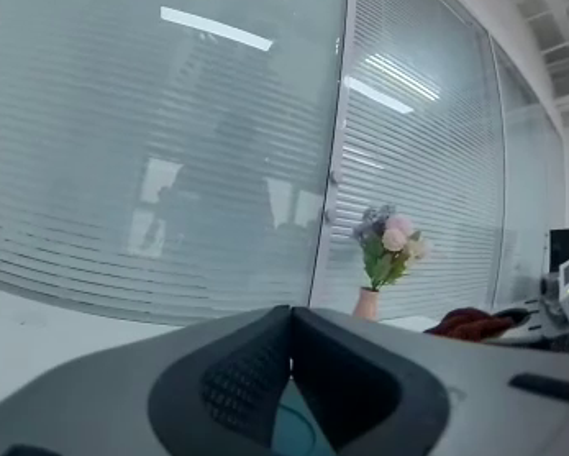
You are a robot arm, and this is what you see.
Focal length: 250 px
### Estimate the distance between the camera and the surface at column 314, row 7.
It's 54.7 cm away.

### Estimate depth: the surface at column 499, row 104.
Somewhere near 103.6 cm.

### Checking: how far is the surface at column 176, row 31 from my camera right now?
Roughly 43.1 cm.

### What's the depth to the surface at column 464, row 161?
The depth is 88.6 cm.

